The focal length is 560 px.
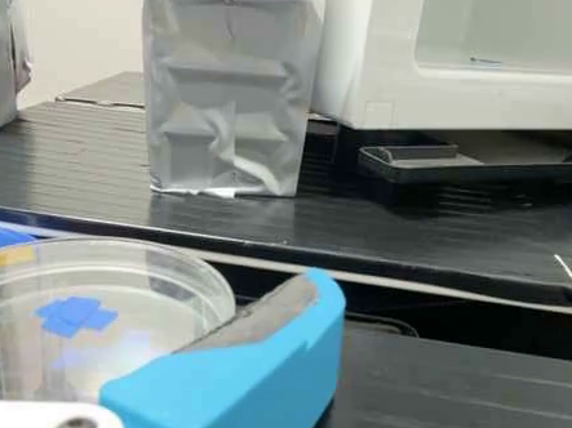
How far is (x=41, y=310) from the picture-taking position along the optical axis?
16.2 centimetres

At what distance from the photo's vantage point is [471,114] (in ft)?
1.178

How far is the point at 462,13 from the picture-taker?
2.120 feet

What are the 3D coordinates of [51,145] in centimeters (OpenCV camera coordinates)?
(-17.0, -5.0, 40.2)

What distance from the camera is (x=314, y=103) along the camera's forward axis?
36.5cm

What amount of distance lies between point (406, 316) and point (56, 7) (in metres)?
1.039

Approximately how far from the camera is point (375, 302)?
0.892 ft

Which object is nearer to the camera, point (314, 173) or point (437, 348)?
point (437, 348)

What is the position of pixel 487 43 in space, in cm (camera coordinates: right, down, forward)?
(21.8, -18.6, 63.2)

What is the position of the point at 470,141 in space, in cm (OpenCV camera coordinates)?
(12.7, -5.0, 39.7)

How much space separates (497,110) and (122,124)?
29.5 cm

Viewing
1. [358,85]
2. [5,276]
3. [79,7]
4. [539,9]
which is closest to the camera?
[5,276]

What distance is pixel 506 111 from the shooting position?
371 mm

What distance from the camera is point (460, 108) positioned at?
354 millimetres

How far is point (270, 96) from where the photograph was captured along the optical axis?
31.2 cm

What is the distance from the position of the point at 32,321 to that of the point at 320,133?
34.7 cm

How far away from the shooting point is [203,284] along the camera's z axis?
6.61 inches

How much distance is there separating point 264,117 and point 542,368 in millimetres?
193

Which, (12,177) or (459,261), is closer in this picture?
(459,261)

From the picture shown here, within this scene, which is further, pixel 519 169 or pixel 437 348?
pixel 519 169

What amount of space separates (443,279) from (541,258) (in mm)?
56

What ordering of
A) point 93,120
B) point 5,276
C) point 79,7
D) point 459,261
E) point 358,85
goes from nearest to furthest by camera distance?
point 5,276
point 459,261
point 358,85
point 93,120
point 79,7

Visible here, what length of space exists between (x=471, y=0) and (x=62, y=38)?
0.784 metres
